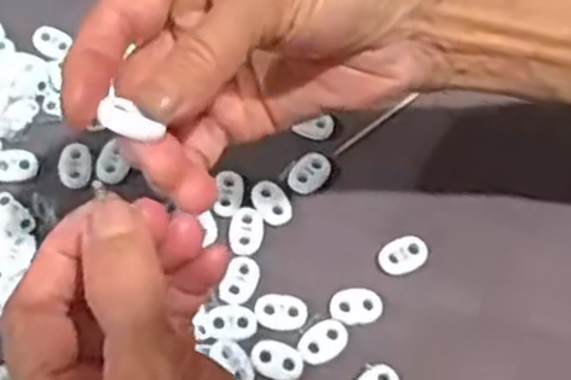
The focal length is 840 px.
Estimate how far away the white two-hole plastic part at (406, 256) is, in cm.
38.2
